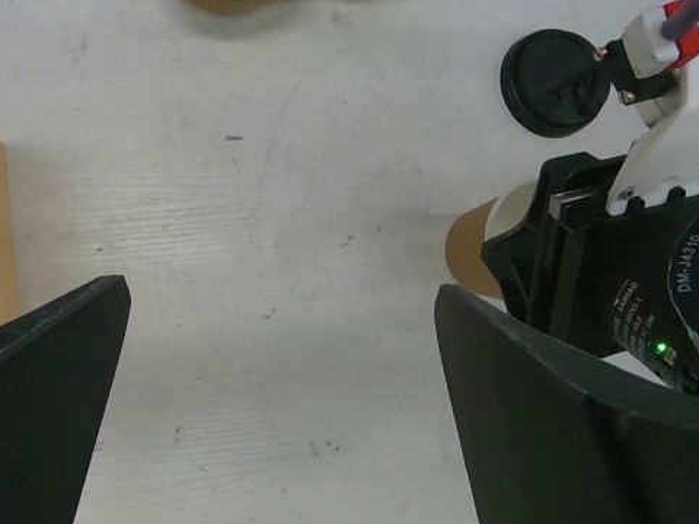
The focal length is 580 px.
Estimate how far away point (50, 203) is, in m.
0.388
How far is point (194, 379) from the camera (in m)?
0.396
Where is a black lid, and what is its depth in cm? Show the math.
Location: (555, 89)
Edge pixels: (529, 35), (577, 130)
Span in pixels = √((577 - 529)² + (130 - 35)²) = 106 px
Physical span ≈ 8.7 cm
Distance from the camera = focal length · physical span / span in pixels = 580 · 8.7 / 106 = 47.6 cm
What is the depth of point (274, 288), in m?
0.415
